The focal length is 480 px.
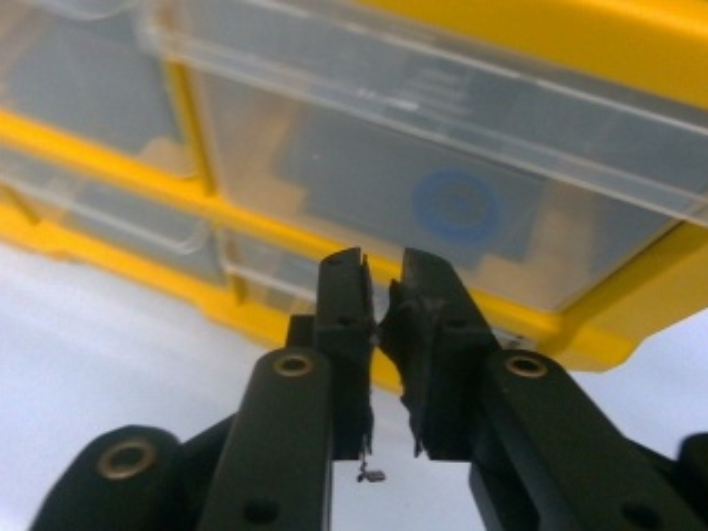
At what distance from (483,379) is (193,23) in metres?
0.08

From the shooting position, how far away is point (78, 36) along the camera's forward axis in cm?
11.7

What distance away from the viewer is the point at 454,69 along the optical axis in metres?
0.08

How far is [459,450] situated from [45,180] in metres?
0.18

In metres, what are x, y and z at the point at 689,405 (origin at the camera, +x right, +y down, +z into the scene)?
(0.183, 0.077, 0.269)

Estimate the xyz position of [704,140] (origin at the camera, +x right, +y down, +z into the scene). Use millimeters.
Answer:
(55, -20, 78)

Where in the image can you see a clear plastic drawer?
(485, 211)

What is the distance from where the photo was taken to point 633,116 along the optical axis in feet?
0.26

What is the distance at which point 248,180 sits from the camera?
5.63 inches

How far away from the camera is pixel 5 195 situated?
8.84 inches

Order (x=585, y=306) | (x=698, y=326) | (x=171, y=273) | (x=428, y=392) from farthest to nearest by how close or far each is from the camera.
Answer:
1. (x=698, y=326)
2. (x=171, y=273)
3. (x=585, y=306)
4. (x=428, y=392)

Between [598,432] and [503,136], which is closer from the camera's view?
[598,432]

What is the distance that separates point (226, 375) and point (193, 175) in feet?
0.43

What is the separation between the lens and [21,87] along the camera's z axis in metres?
0.15

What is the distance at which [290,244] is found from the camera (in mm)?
161

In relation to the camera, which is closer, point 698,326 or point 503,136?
point 503,136

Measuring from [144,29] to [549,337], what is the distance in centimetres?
13.6

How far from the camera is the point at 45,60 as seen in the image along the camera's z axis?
131mm
